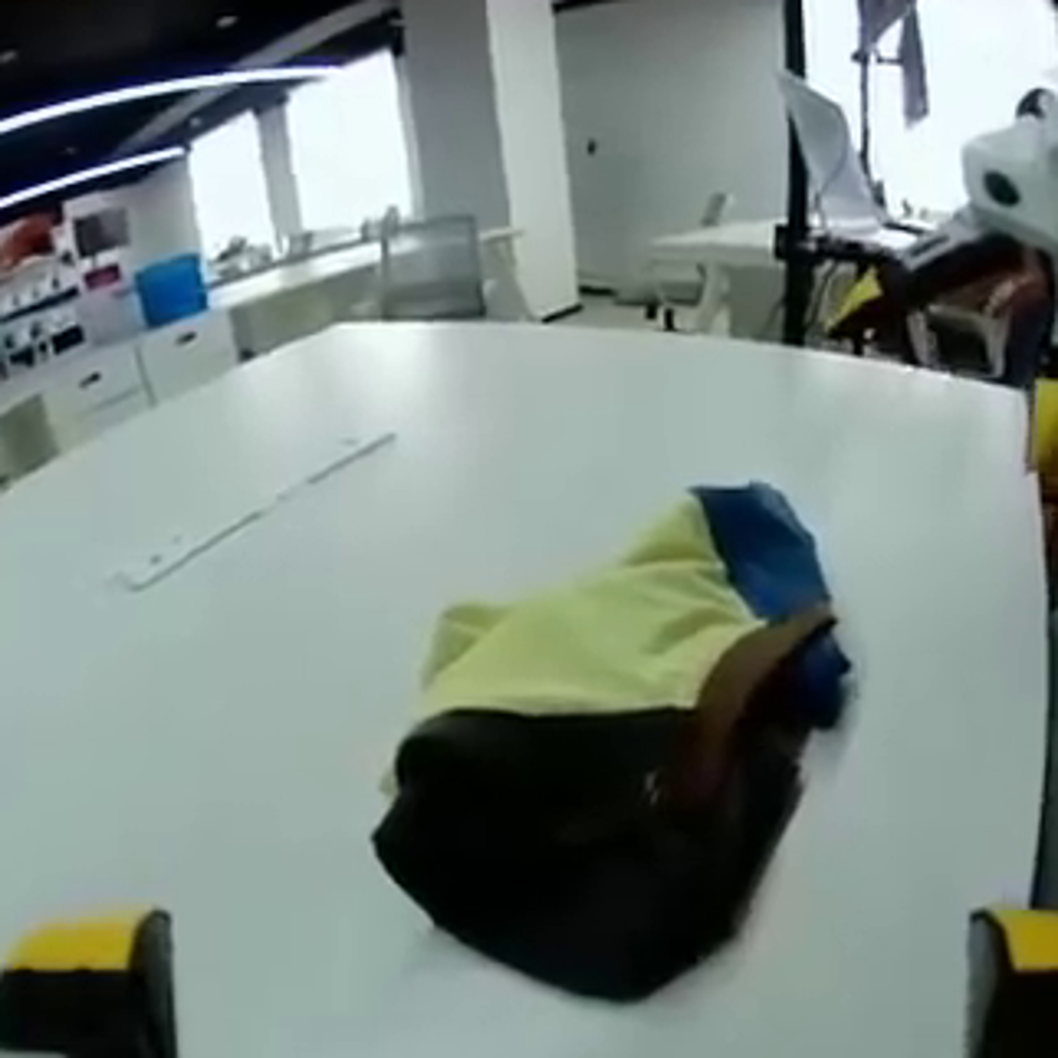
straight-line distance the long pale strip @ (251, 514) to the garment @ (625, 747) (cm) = 44
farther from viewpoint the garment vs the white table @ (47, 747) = white table
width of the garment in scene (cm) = 17
